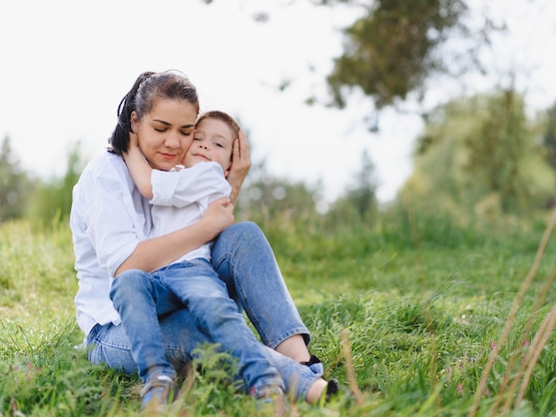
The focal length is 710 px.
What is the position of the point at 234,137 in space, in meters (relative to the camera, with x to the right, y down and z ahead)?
(-0.19, -0.30, 3.01)

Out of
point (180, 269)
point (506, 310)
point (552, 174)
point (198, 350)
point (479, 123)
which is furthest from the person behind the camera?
point (552, 174)

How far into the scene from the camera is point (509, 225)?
7510 mm

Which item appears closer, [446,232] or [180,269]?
[180,269]

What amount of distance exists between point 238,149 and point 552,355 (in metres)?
1.48

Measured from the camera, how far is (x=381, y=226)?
6.71 metres

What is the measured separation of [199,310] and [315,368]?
436 mm

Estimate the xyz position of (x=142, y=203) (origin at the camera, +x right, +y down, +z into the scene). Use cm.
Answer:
(-53, -2, 274)

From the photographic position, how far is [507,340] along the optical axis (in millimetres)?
2601

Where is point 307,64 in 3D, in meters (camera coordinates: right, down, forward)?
(0.33, -1.60, 7.86)

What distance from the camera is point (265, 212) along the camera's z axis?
6.34m

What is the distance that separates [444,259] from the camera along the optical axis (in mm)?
5831

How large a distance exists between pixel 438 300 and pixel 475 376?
4.26 feet

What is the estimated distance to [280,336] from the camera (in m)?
2.42

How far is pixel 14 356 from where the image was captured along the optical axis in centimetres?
275

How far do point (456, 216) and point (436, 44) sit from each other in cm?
214

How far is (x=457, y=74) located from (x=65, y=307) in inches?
239

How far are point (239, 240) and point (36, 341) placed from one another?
1053 mm

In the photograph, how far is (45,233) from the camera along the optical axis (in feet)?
19.6

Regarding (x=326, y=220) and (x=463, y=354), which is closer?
(x=463, y=354)

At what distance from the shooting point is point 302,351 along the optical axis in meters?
2.41

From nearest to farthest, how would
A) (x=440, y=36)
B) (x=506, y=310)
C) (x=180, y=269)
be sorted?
(x=180, y=269) < (x=506, y=310) < (x=440, y=36)

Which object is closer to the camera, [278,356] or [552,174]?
[278,356]
